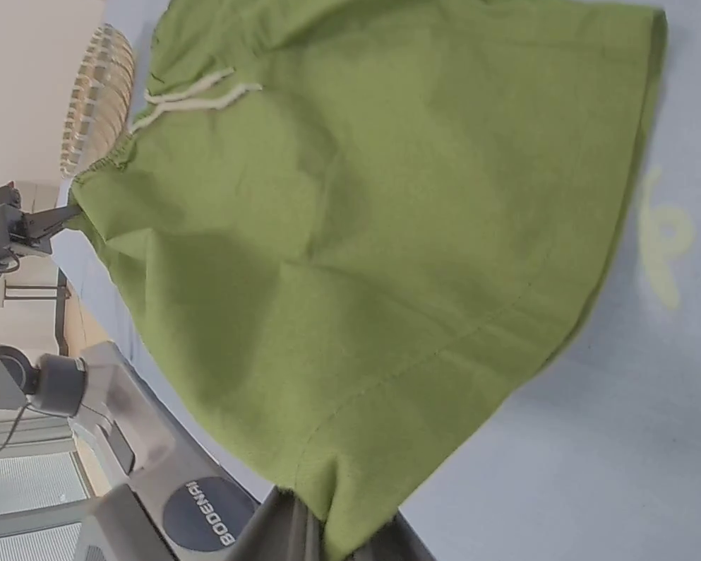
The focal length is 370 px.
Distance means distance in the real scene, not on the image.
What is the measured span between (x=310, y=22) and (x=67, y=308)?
3782 mm

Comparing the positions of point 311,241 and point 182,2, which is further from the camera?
point 182,2

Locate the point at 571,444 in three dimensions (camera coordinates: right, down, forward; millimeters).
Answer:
(93, 67, 132)

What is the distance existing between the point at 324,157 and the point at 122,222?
0.682 ft

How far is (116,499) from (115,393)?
19.9cm

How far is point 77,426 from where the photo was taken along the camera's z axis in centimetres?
41.1

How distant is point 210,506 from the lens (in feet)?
0.850

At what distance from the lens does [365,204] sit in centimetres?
18.5

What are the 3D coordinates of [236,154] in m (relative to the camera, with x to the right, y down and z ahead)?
(-0.082, -0.092, 0.252)

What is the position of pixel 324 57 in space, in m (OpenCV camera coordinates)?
(-0.015, -0.143, 0.214)

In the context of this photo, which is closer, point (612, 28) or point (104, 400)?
point (612, 28)

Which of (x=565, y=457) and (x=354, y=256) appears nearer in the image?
(x=565, y=457)

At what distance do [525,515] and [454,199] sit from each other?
0.477ft

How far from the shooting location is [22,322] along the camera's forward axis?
2571mm

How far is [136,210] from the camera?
30.3cm

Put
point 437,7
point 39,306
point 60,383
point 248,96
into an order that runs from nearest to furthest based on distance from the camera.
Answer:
1. point 437,7
2. point 248,96
3. point 60,383
4. point 39,306

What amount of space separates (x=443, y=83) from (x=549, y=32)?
54mm

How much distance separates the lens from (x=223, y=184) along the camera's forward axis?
0.846ft

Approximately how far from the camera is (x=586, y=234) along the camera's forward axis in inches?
5.10

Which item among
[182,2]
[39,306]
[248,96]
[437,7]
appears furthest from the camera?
[39,306]

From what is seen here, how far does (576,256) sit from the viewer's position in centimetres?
13.0

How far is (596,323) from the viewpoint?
131mm
